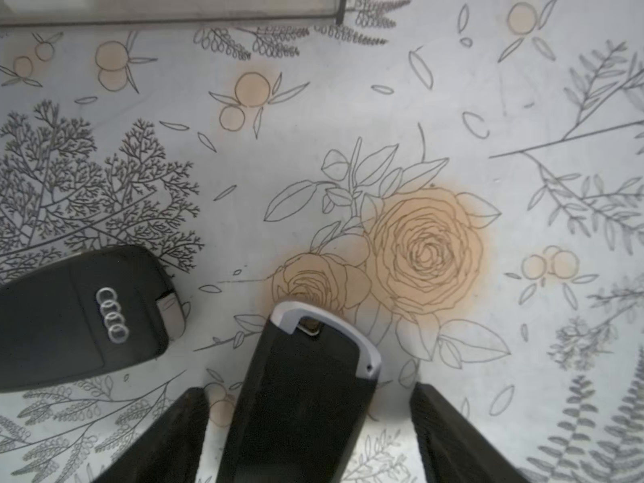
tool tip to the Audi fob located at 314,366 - 17 mm
